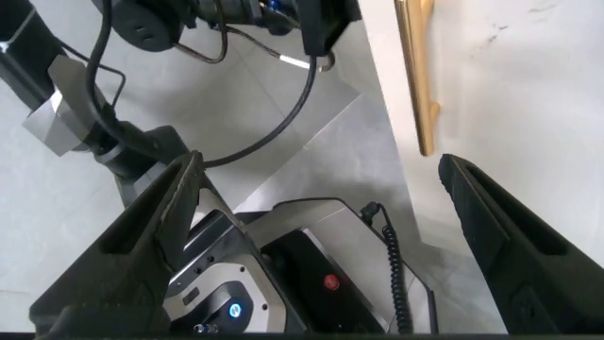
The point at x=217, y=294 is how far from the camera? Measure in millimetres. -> 522 millimetres
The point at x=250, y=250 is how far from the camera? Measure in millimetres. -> 553 millimetres
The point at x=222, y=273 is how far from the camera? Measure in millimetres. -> 530 millimetres
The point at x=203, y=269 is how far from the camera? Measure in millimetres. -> 530 millimetres
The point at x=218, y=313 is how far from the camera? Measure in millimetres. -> 516 millimetres
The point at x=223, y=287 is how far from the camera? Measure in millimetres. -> 526 millimetres
